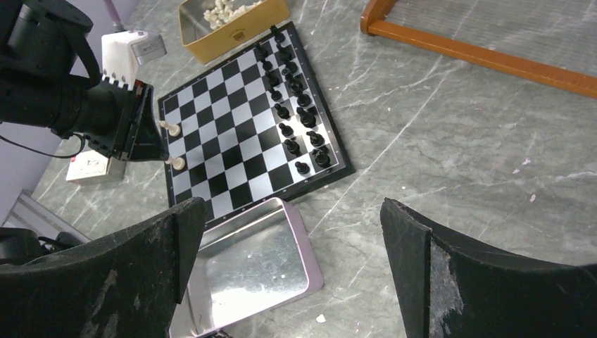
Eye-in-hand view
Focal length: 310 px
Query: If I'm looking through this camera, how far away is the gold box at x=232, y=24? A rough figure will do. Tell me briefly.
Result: Approximately 50 centimeters.
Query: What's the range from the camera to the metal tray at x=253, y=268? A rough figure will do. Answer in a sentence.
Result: I'd estimate 40 centimeters.
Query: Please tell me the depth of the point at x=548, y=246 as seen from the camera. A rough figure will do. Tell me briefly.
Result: 30 centimeters, roughly.
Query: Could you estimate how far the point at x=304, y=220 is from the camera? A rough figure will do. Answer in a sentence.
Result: That's 40 centimeters.
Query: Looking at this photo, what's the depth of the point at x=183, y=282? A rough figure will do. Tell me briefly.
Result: 12 centimeters.
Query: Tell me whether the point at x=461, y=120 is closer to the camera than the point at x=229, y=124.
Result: yes
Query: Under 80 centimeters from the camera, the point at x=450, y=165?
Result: yes
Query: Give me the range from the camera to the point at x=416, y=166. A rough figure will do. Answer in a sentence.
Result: It's 37 centimeters away.
